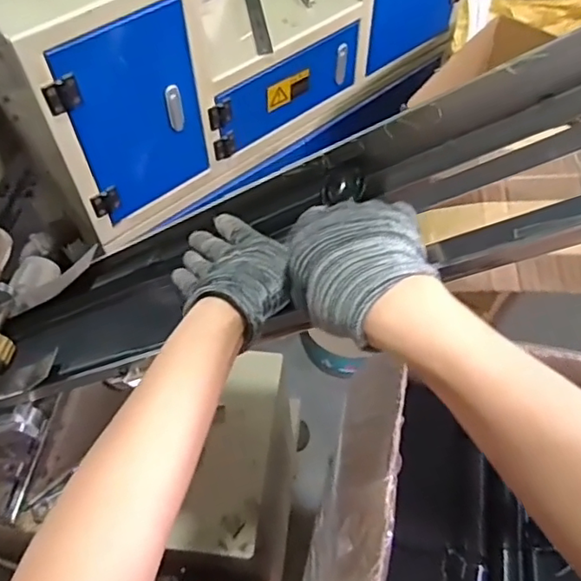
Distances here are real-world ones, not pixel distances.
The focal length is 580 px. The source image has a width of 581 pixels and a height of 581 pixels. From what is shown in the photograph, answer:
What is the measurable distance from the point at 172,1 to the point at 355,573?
0.794 m

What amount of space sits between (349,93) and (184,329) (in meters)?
1.064

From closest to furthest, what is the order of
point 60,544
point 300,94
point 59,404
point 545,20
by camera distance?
point 60,544
point 59,404
point 300,94
point 545,20

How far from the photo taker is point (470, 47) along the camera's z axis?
130.6cm

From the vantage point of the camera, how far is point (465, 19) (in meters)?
1.433

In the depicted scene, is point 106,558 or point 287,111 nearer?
point 106,558

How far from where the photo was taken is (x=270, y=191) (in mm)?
508

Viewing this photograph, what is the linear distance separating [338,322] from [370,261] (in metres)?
0.039

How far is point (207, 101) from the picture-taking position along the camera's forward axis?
1.023 meters

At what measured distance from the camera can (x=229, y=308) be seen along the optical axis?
1.238ft

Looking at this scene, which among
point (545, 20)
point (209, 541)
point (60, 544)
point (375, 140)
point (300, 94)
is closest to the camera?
point (60, 544)

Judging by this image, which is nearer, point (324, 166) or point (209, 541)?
point (324, 166)

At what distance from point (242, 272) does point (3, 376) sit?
1.445 feet

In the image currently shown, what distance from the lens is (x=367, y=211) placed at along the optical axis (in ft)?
1.193

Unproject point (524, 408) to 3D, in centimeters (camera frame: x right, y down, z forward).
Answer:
(11.4, 5.7, 28.5)

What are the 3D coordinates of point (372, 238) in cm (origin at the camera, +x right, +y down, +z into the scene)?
(4.8, -3.1, 34.0)

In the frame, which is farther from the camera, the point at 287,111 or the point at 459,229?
the point at 287,111

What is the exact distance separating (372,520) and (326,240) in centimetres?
35.2

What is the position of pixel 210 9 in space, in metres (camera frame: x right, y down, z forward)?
(-0.155, -0.545, 1.113)

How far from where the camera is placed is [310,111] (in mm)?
1253

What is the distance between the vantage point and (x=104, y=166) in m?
0.977

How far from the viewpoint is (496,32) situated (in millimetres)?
1310

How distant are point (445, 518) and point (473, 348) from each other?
475 millimetres
